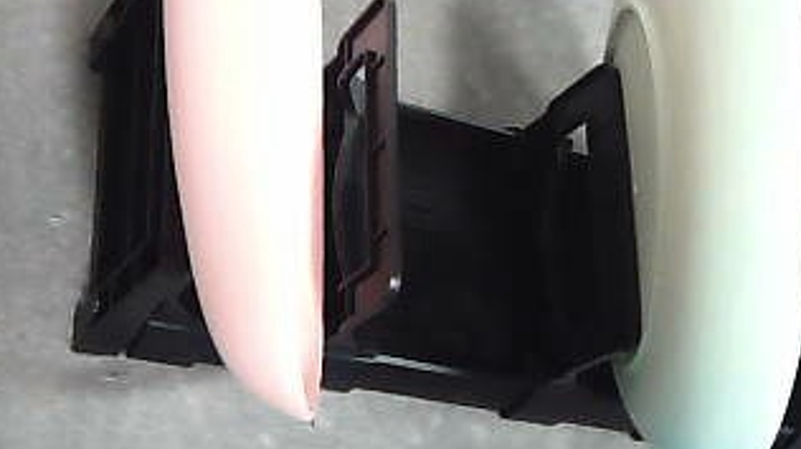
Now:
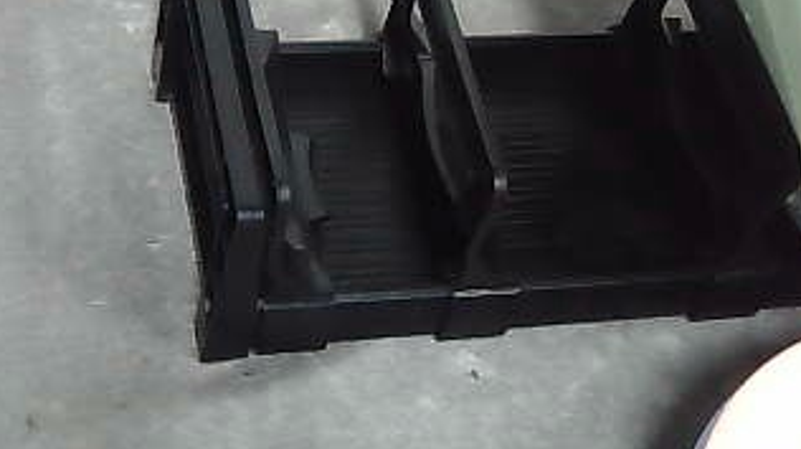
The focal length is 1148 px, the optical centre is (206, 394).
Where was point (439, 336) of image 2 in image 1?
hidden
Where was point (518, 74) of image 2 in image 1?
[425, 145]
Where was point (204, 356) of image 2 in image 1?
[77, 346]
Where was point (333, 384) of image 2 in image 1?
[189, 403]
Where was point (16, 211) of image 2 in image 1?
out of view
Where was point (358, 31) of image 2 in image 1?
hidden
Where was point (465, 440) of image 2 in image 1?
out of view
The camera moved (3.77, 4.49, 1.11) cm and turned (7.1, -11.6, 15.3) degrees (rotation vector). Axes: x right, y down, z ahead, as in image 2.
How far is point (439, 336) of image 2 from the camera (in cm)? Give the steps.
In image 1: hidden, so can't triangulate
Depth by eye ≈ 38.0 cm
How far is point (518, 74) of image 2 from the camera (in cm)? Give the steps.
In image 1: (425, 145)
Lens distortion: small
Corrected for the turn = (425, 145) rotated by (-7.1, 11.6, -15.3) degrees = (609, 198)
Parallax in y = 198 − 74 = 124 px
Pixels from centre = 198 − 394 = -196 px
Depth = (focal length × move down − pixels from centre × move ahead) / parallax = (1148 × 4.49 − (-196) × 1.11) / 124 = (5154.52 − (-217.56)) / 124 = 5372.08 / 124 = 43.3 cm
